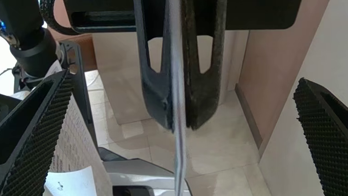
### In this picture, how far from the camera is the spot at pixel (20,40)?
49.2cm

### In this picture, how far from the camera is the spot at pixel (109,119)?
118.8cm

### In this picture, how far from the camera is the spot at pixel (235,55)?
106.8cm

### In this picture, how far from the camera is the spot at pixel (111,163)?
83.4cm

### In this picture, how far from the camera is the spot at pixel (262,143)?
102.3cm

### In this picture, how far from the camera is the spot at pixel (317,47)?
56.9cm

